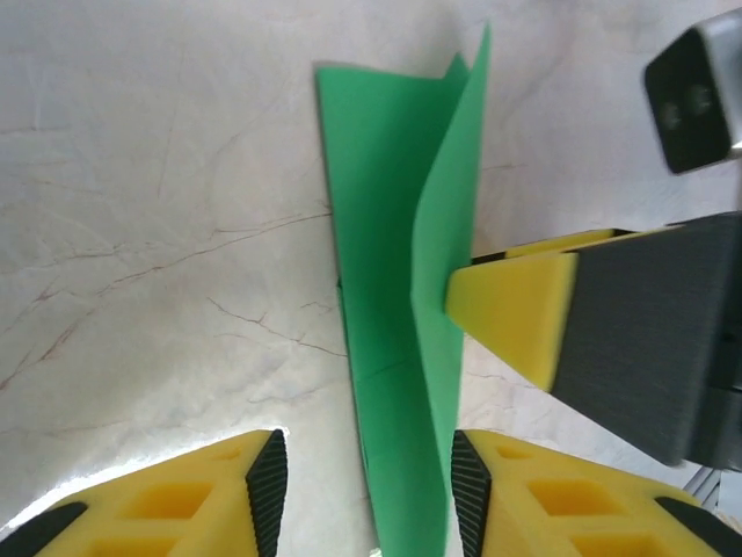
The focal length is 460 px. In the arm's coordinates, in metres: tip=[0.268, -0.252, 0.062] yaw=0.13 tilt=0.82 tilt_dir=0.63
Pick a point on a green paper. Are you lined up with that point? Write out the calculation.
Green paper: at (402, 136)
Going straight down, the gripper lands at: (254, 396)
Gap right in the image ~ 0.056 m
Gap up in the image ~ 0.077 m
Image right, in the arm's axes = (cos(yaw), sin(yaw)) = (cos(0.13), sin(0.13)) = (0.992, 0.130)
Image up, in the arm's axes = (-sin(yaw), cos(yaw)) = (-0.130, 0.992)
Move = gap right * image right + gap up * image up = 0.056 * (0.992, 0.130) + 0.077 * (-0.130, 0.992) = (0.046, 0.084) m
Target = tip + move = (0.268, -0.252) + (0.046, 0.084) = (0.314, -0.168) m
Length of the move = sqrt(0.046**2 + 0.084**2) = 0.096 m
Lined up (within 0.02 m)? 0.096 >= 0.02, so no
